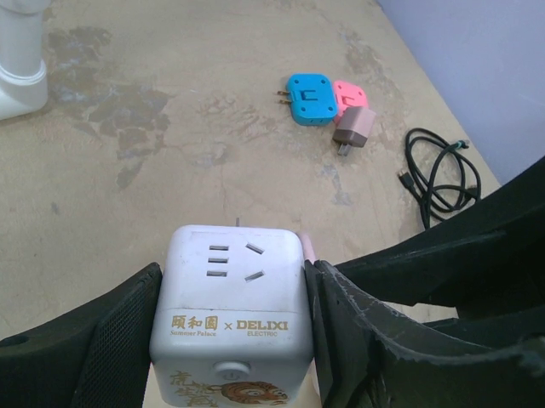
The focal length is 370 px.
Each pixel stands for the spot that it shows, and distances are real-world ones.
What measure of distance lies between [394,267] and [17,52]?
0.878 feet

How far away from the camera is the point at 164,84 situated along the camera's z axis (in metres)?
0.373

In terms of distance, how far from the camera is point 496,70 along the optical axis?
24.93 inches

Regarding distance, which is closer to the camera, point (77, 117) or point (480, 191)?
point (77, 117)

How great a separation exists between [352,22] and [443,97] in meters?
0.243

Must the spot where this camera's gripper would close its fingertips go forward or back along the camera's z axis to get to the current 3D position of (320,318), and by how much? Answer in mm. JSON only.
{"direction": "back", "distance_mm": 25}

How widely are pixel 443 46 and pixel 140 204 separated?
2.061 feet

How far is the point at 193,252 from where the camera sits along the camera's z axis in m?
0.142

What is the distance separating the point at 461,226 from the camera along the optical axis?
0.519 ft

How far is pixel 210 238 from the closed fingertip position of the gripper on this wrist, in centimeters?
1.7

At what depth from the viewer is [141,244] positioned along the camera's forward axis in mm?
304

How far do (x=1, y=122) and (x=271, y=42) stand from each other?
0.327 metres

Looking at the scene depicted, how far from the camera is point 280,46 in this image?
486 millimetres

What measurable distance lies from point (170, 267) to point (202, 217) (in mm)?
206

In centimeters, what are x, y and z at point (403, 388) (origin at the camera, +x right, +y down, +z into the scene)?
(2.4, 3.4, 6.6)

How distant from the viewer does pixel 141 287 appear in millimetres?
113

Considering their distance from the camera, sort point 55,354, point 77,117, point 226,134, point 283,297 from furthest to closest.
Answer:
point 226,134, point 77,117, point 283,297, point 55,354

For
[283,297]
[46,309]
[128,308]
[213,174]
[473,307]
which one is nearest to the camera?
[128,308]

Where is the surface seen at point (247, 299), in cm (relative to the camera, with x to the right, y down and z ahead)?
(-0.9, 3.4, 12.9)

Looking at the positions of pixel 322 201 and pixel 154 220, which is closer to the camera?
pixel 154 220

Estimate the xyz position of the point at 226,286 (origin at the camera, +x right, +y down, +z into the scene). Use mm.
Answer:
(-17, 30, 132)

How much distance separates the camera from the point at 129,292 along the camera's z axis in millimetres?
103

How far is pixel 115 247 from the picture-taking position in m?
0.293

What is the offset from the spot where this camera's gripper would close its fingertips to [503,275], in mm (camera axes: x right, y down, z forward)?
(118, 7, 21)

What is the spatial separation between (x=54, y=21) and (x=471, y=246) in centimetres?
39.1

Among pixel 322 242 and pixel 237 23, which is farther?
pixel 237 23

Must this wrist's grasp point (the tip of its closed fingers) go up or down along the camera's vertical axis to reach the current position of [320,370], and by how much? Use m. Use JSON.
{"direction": "down", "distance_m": 0.032}
